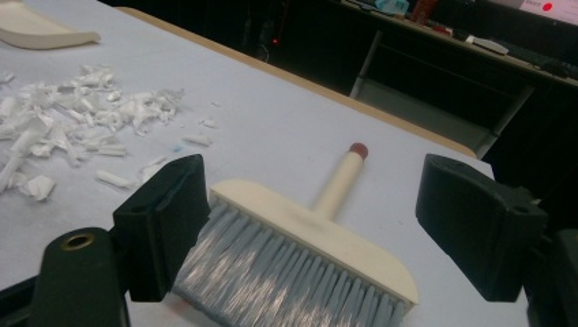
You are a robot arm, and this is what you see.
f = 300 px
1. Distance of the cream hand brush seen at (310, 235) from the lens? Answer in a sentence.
Looking through the camera, the cream hand brush seen at (310, 235) is about 8.2 in away.
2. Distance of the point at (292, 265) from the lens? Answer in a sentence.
Looking through the camera, the point at (292, 265) is about 7.6 in away.
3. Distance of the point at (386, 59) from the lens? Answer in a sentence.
Looking through the camera, the point at (386, 59) is about 62.4 in away.
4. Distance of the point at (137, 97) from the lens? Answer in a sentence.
Looking through the camera, the point at (137, 97) is about 13.1 in away.
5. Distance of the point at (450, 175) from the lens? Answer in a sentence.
Looking through the camera, the point at (450, 175) is about 3.3 in away.
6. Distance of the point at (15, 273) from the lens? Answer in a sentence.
Looking through the camera, the point at (15, 273) is about 6.4 in away.
